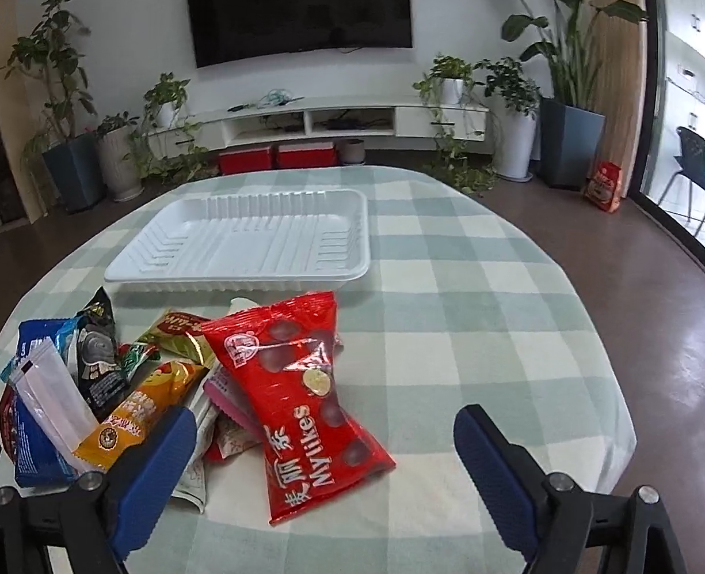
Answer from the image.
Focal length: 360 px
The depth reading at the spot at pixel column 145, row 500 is 0.061 m.
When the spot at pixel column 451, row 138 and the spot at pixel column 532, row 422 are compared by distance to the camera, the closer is the spot at pixel column 532, row 422.
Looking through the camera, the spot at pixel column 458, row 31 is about 1.773 m away.
